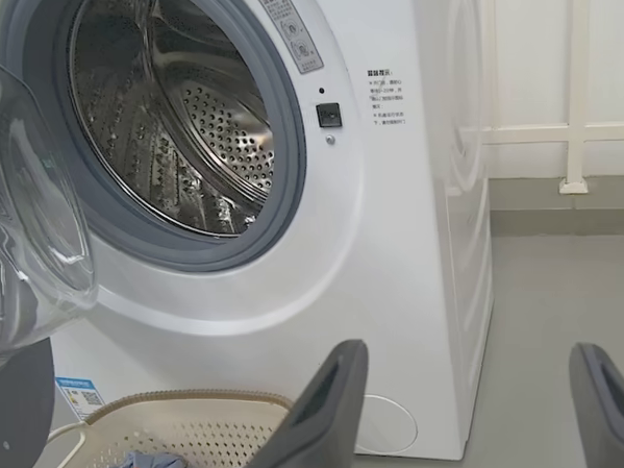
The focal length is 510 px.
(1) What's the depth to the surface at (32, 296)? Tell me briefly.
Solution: 16.4 inches.
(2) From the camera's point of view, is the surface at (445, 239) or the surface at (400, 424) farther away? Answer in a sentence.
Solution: That's the surface at (400, 424).
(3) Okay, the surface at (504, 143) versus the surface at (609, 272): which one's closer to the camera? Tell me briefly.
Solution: The surface at (609, 272), by the look of it.
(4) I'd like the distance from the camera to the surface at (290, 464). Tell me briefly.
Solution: 2.9 inches from the camera.
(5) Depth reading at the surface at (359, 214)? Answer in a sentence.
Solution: The camera is 19.9 inches from the surface at (359, 214).
